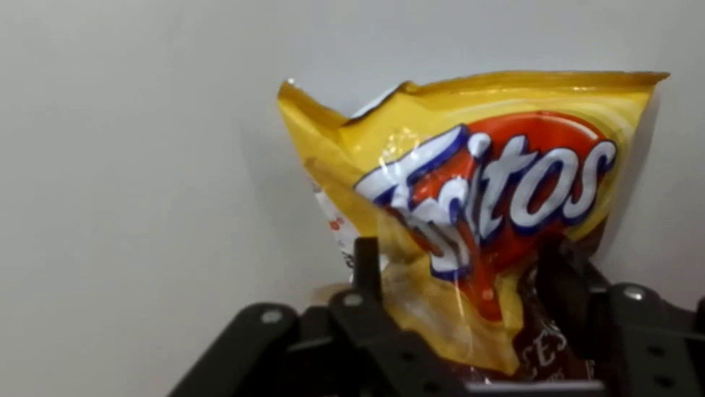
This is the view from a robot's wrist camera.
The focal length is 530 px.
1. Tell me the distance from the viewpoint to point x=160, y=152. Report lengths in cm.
Approximately 20.2 cm.
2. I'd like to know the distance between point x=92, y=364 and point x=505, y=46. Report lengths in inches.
I get 8.4 in.
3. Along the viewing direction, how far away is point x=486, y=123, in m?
Around 0.151 m.
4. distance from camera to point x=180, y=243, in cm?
Point x=180, y=243 sits about 21.3 cm away.
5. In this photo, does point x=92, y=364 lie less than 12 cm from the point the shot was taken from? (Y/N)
N.
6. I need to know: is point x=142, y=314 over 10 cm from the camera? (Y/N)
Y.
